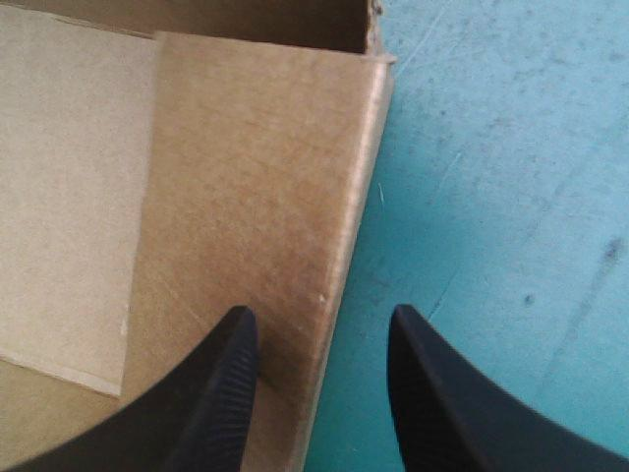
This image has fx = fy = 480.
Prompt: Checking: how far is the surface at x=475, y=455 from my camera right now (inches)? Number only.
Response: 2.5

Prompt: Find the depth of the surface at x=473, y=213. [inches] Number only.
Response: 8.2

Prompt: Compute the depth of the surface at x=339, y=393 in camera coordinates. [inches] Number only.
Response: 8.9

